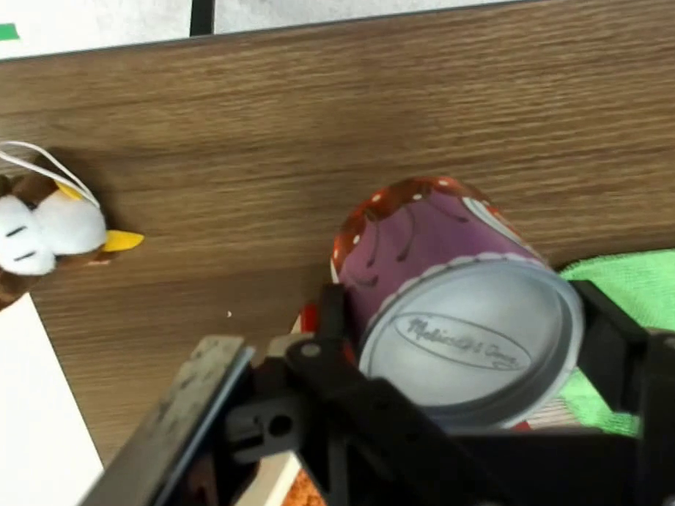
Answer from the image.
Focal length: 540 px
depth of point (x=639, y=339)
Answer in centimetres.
~12.3 centimetres
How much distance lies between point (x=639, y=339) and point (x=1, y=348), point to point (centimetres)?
~130.3 centimetres
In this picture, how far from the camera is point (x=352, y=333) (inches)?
~6.0 inches
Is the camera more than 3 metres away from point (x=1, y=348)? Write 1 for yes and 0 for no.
0
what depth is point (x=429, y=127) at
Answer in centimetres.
~23.8 centimetres
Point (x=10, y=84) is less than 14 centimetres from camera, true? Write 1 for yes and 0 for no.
0
